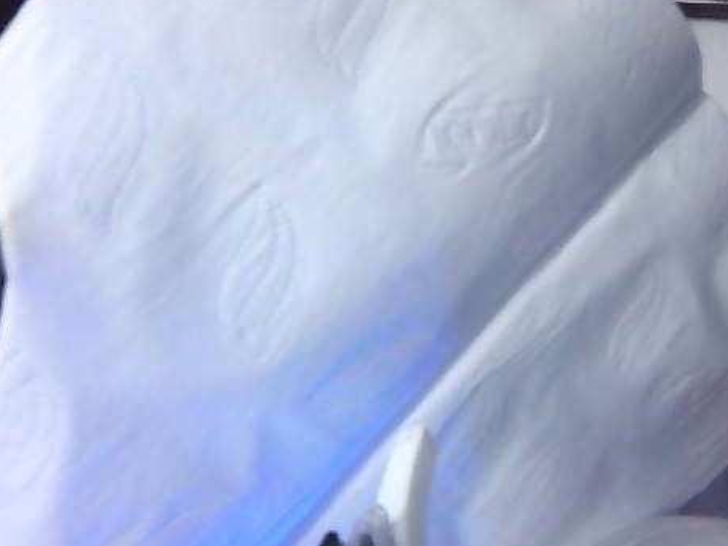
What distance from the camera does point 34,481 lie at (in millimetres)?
129

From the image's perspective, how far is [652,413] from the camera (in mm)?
132

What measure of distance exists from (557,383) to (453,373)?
0.019 m

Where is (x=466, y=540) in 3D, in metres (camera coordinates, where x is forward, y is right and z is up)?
(0.126, 0.018, -0.046)

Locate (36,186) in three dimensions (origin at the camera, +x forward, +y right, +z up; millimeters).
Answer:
(116, -50, 13)

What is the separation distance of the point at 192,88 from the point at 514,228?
0.056 metres

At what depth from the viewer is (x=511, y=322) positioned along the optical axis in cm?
12.4

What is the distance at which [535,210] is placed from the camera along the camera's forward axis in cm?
11.9

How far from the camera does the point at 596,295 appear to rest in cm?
12.4

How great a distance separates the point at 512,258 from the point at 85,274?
70 millimetres

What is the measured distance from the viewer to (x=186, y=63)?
117 mm

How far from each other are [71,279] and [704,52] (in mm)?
320

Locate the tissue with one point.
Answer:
[325, 248]

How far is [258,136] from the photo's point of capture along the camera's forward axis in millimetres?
119

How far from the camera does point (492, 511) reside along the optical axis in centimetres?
12.7
